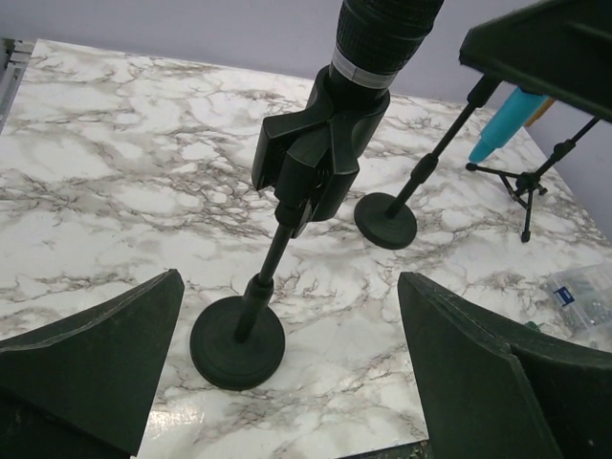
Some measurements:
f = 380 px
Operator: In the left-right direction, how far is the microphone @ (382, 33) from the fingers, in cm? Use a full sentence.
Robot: The horizontal offset in the image from the tool tip to the microphone @ (382, 33) is 4.0 centimeters right.
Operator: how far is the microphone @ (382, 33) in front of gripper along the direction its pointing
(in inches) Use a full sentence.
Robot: Ignoring sideways offset, the microphone @ (382, 33) is ahead of the fingertips along the approach axis by 3.8 inches.
